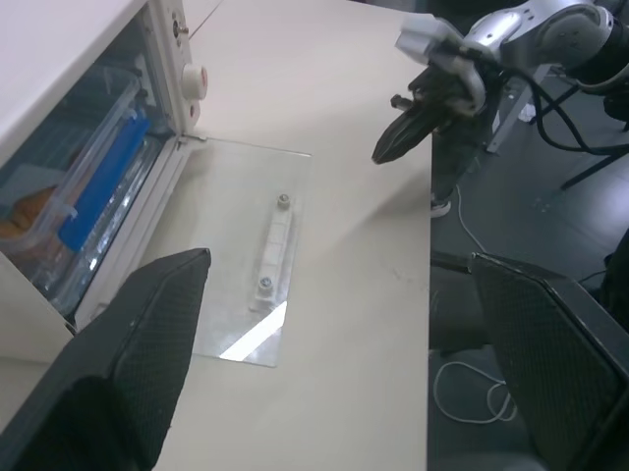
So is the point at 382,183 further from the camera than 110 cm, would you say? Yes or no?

No

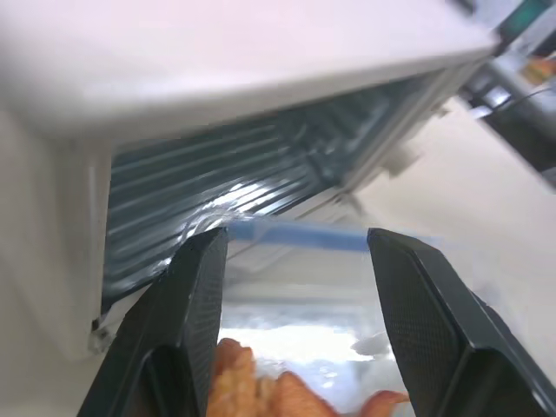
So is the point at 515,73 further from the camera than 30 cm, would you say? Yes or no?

Yes

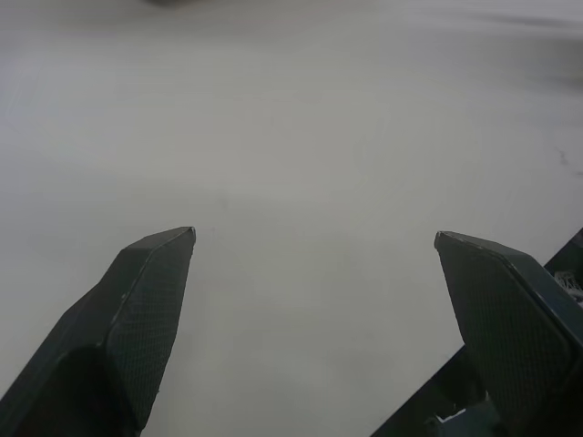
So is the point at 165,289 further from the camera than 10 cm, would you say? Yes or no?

No

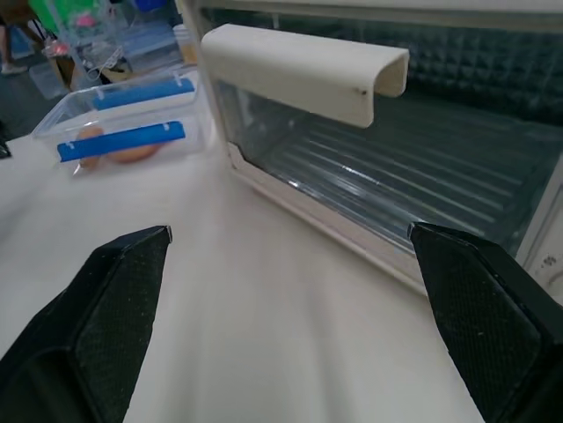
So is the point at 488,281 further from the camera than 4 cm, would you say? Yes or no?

Yes

